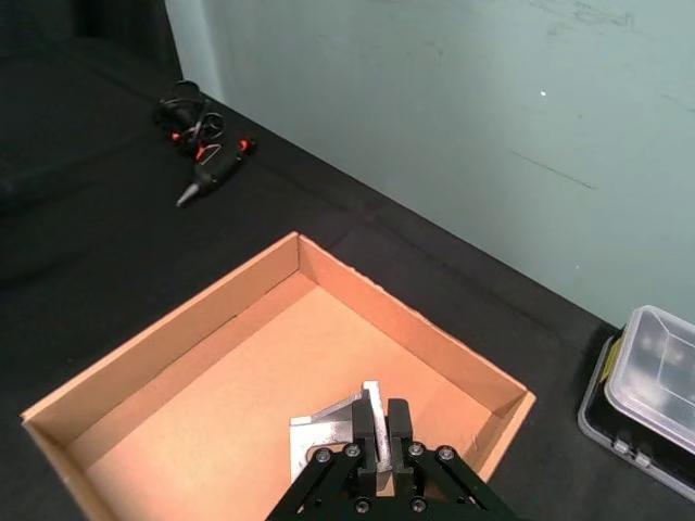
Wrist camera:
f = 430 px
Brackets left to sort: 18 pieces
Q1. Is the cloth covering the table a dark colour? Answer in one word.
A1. Yes

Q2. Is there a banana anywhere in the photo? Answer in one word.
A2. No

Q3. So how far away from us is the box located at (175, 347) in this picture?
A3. 28.4cm

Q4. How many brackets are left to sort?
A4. There are 18 brackets left to sort.

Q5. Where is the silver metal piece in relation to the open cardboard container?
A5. The silver metal piece is in the open cardboard container, between the gripper's jaws.

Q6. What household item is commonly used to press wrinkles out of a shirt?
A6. A clothes iron

